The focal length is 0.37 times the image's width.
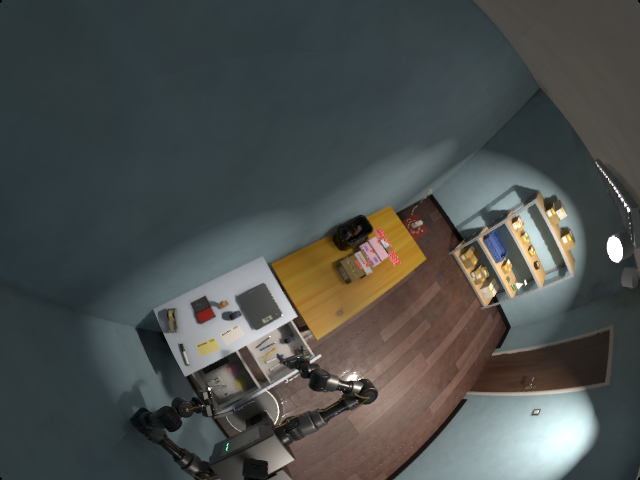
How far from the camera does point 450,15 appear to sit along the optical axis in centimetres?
42.0

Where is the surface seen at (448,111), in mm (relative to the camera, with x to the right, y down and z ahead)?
(716, -716, 1072)

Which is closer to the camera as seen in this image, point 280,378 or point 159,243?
point 159,243

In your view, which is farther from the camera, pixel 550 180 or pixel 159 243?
pixel 550 180

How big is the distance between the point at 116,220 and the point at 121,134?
0.28m

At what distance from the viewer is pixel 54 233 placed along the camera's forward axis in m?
0.34

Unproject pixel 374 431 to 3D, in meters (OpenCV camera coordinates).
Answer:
(0.598, 2.101, 1.999)

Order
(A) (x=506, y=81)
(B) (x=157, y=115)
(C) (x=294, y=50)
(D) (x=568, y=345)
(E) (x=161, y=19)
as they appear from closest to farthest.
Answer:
(E) (x=161, y=19)
(B) (x=157, y=115)
(C) (x=294, y=50)
(A) (x=506, y=81)
(D) (x=568, y=345)

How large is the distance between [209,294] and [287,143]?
41.69 inches

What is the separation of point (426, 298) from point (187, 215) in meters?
2.98

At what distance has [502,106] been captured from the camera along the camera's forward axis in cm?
147.7

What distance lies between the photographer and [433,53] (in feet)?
1.90

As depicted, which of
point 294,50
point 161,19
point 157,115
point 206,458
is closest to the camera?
point 161,19

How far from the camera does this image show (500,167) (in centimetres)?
248.1

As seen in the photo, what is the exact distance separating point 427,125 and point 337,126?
682 mm

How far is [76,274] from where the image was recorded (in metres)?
0.50

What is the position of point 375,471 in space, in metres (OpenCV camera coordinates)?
(0.629, 2.624, 1.763)

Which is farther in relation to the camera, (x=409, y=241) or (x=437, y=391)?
(x=437, y=391)

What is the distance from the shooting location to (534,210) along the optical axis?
2.26 meters

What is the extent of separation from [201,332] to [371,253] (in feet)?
4.53

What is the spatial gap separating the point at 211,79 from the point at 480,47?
1.05 metres

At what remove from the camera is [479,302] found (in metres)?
3.15

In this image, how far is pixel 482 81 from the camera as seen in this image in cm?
90.5
